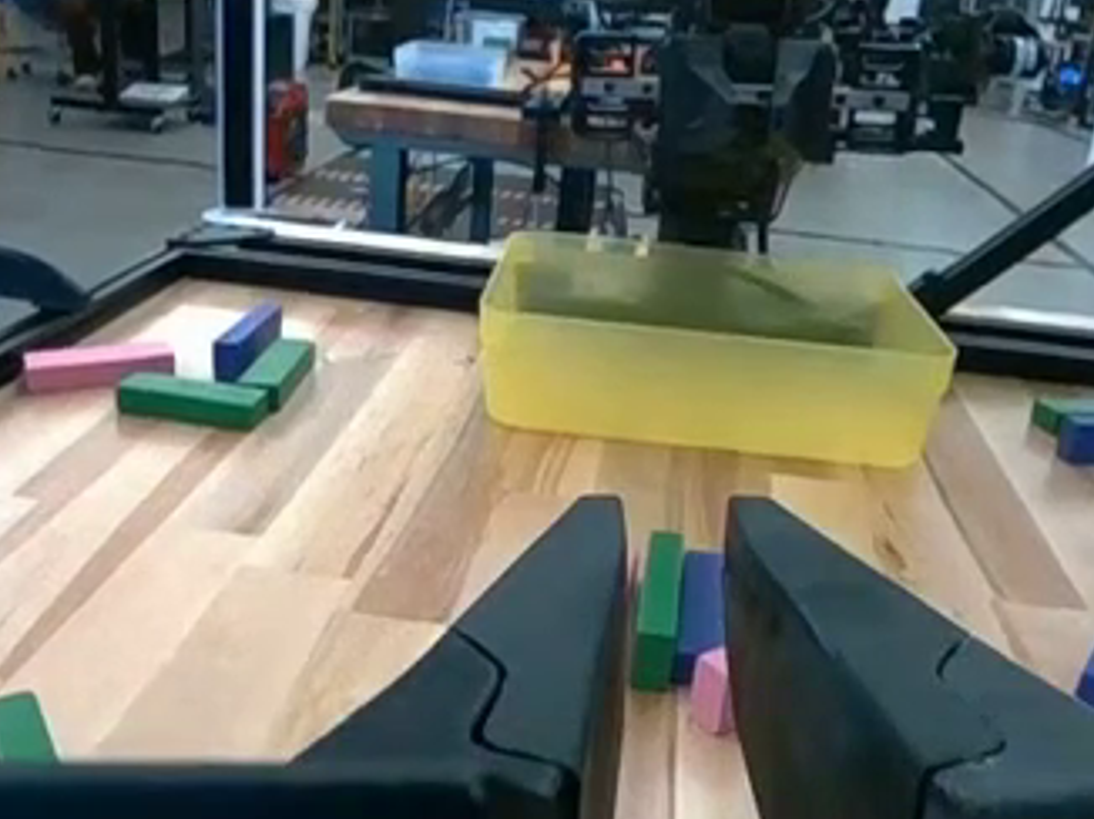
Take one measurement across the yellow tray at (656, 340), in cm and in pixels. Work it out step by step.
True size ≈ 24.2 cm
Edge pixels: (480, 326), (951, 373)
Apparent size = √((951 - 480)² + (373 - 326)²) = 473 px
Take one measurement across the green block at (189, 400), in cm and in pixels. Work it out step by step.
True size ≈ 7.9 cm
Edge pixels: (118, 391), (267, 411)
Apparent size = √((267 - 118)² + (411 - 391)²) = 150 px
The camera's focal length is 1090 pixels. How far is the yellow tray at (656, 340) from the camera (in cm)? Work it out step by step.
Depth = focal length × true size / apparent size = 1090 × 24.2 / 473 = 55.8 cm
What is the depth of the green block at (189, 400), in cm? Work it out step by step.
Depth = focal length × true size / apparent size = 1090 × 7.9 / 150 = 57.4 cm
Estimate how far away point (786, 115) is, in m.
0.527
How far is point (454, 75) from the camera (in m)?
2.006
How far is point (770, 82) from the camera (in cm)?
56.8
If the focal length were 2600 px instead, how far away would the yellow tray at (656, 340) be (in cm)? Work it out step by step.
Depth = focal length × true size / apparent size = 2600 × 24.2 / 473 = 133.0 cm
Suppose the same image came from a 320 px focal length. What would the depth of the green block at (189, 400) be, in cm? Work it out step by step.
Depth = focal length × true size / apparent size = 320 × 7.9 / 150 = 16.9 cm
